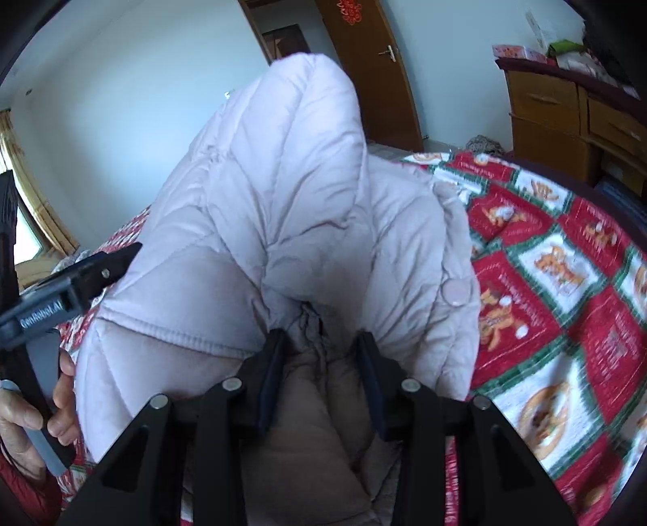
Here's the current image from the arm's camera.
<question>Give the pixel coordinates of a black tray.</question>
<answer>I'd need a view that shows the black tray, and this one doesn't.</answer>
